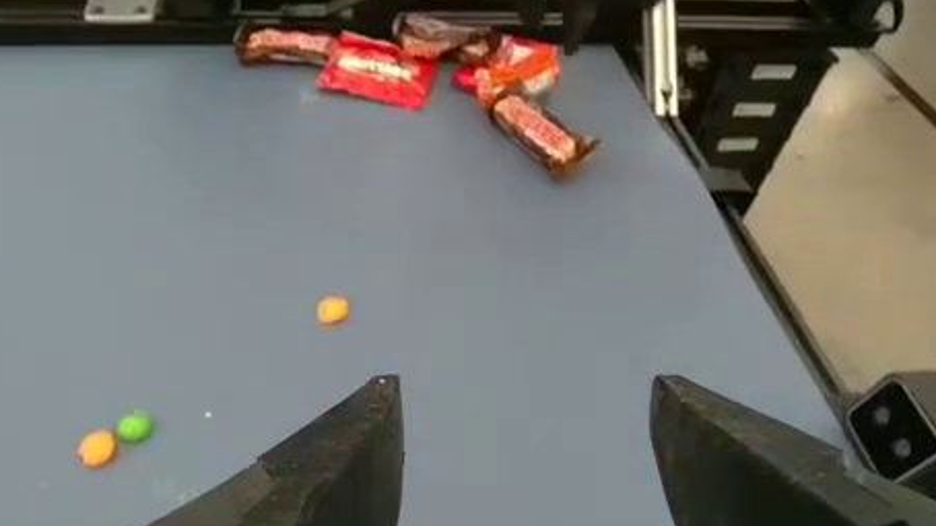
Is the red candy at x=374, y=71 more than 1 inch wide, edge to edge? Yes
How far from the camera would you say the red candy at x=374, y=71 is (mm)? 520 millimeters
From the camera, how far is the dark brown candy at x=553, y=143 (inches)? 18.5 inches
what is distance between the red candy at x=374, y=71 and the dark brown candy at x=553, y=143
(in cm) 15.8 centimeters
